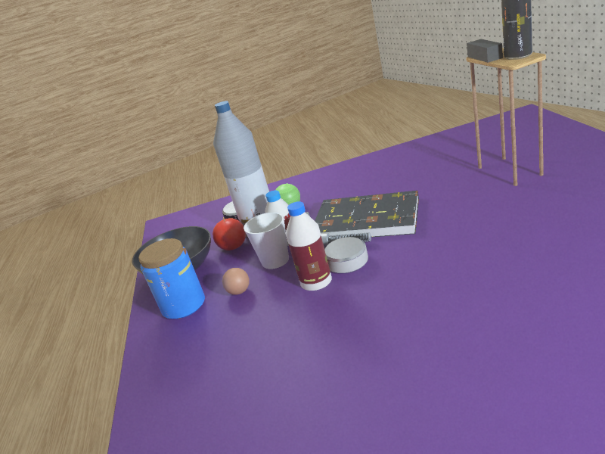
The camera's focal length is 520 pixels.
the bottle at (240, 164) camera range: 1122 millimeters
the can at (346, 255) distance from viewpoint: 990 millimeters
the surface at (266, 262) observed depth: 1070 millimeters
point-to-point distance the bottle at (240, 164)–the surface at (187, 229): 214 millimeters
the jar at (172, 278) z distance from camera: 953 millimeters
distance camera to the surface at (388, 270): 976 millimeters
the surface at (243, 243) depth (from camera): 1202 millimeters
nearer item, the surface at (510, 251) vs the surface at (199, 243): the surface at (510, 251)
